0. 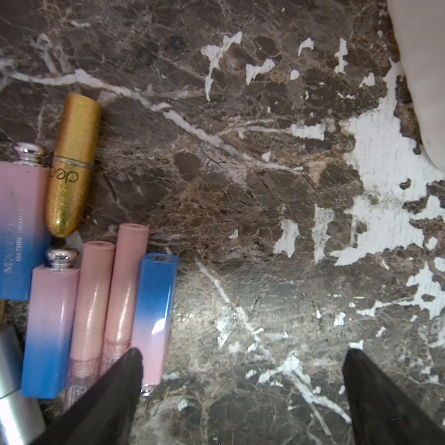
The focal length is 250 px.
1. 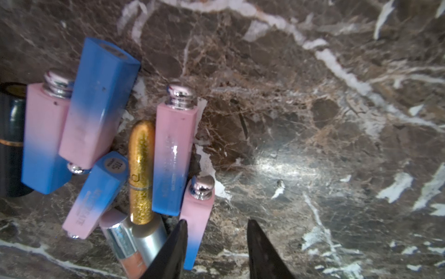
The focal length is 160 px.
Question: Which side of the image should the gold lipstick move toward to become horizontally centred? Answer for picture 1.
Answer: Right

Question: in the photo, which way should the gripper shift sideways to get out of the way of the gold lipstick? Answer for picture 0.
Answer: Right

